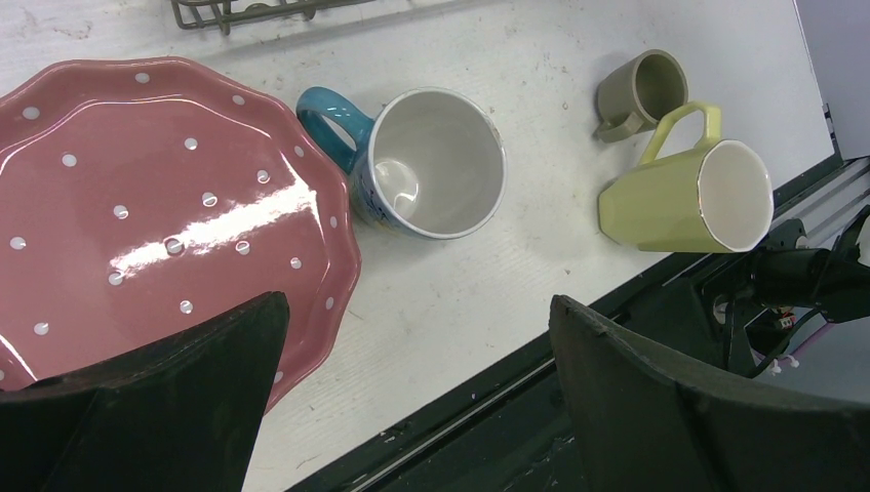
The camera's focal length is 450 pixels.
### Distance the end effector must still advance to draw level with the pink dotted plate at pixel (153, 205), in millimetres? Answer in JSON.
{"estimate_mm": 82}

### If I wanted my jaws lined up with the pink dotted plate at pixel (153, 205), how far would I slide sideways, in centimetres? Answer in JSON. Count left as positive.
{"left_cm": 14.3}

